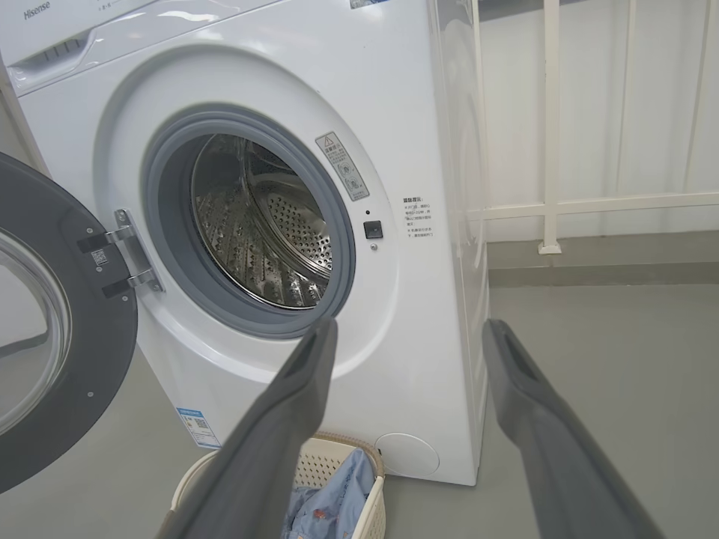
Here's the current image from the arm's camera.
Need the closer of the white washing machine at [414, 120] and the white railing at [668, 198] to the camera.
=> The white washing machine.
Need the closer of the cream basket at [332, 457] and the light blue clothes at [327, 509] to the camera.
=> The light blue clothes.
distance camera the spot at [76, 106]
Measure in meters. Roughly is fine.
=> Around 0.54 meters.
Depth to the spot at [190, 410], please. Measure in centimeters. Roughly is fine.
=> Around 75 centimeters.
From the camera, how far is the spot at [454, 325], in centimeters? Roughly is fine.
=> Around 46 centimeters.
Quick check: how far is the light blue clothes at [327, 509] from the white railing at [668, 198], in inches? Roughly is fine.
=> Around 51 inches.
